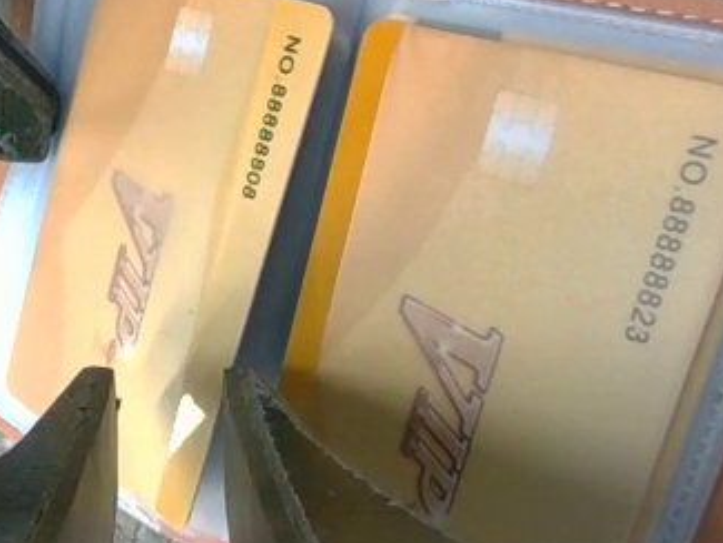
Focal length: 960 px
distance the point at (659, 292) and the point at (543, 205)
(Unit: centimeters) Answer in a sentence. The point at (659, 292) and the point at (543, 205) are 1.7 cm apart.
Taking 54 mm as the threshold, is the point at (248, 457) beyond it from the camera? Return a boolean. True
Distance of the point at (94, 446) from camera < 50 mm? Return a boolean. False
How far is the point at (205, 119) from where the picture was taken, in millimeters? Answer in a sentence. The point at (205, 119) has a depth from the camera of 151 mm.
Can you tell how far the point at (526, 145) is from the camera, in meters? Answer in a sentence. Seen from the camera, the point at (526, 145) lies at a depth of 0.126 m.
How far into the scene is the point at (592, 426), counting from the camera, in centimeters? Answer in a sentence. From the lens, the point at (592, 426) is about 12.5 cm away.
